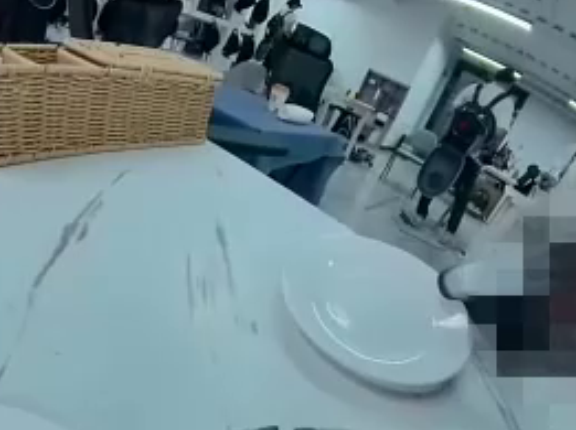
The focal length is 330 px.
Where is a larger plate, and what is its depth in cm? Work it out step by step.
Location: (380, 320)
Edge pixels: (297, 253), (458, 374)
Apparent size = √((458 − 297)² + (374 − 253)²) = 201 px
Physical size ≈ 16.7 cm
Distance from the camera = focal length × physical size / apparent size = 330 × 16.7 / 201 = 27.4 cm
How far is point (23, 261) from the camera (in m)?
0.180
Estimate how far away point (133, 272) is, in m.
0.211
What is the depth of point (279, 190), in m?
0.413
